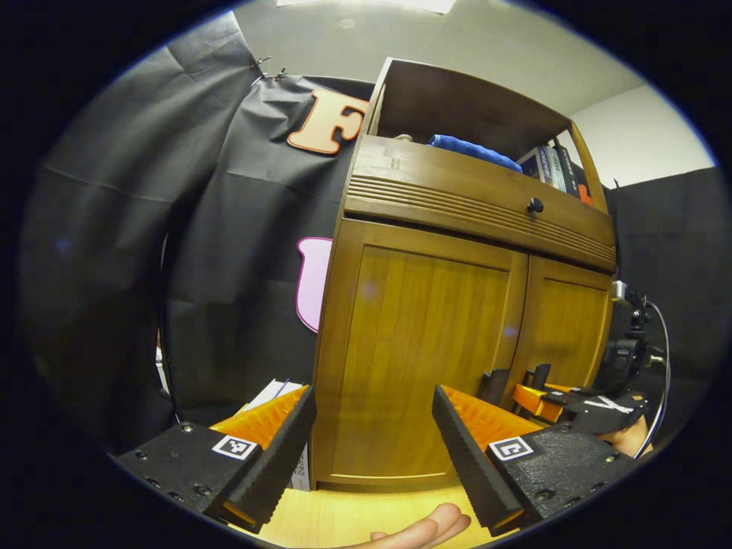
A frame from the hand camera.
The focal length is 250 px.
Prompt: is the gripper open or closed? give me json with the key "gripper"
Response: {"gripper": "open"}

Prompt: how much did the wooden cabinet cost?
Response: i can't tell the cabinet's price from a photo.

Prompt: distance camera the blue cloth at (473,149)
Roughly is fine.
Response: 13 in, roughly.

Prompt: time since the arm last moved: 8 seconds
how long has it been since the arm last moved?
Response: 8 seconds

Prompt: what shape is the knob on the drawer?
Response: round

